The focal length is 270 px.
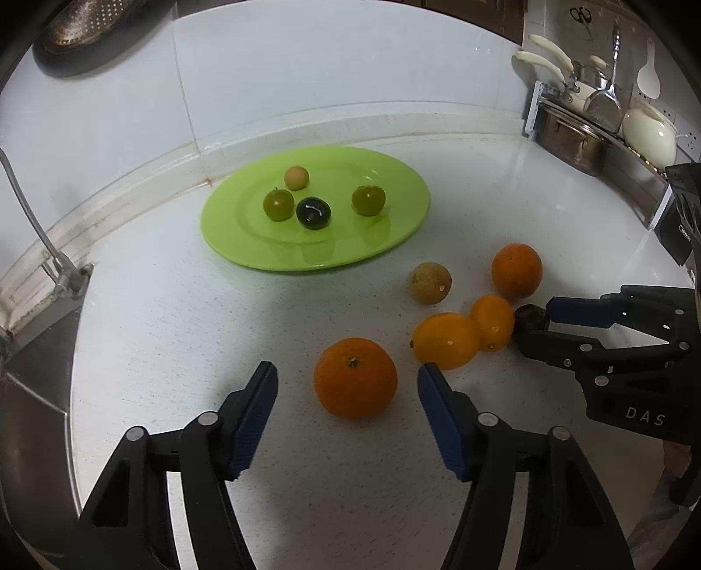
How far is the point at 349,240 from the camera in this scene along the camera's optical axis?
0.665 ft

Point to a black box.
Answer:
(683,211)

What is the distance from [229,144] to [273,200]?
0.550 feet

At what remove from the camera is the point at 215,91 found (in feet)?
0.767

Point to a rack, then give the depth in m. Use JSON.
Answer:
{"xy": [534, 109], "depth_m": 0.411}

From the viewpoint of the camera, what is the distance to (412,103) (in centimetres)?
36.1

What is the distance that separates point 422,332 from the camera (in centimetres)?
13.9

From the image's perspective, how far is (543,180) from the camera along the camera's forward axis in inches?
12.72

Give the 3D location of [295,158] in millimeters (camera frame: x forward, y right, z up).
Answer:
(296, -63, 169)

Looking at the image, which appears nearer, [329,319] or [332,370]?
[332,370]

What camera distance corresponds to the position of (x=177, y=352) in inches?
6.19

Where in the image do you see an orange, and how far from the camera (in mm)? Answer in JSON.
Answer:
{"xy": [355, 376], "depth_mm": 115}

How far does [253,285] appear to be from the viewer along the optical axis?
193mm

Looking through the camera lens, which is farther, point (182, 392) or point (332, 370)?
point (182, 392)

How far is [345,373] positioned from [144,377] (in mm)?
147

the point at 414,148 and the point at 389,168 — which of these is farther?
the point at 414,148

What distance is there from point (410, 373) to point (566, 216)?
1.040 ft

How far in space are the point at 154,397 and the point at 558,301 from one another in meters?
0.281

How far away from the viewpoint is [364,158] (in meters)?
0.288

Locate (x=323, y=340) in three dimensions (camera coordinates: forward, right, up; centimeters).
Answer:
(16.3, -1.5, -2.6)
